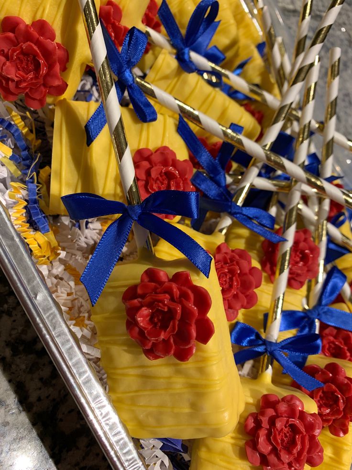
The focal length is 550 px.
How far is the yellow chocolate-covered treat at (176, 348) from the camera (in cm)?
22.0
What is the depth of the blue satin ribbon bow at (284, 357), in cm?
26.6
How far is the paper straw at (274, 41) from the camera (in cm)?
32.2
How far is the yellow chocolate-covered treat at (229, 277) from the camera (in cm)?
28.7
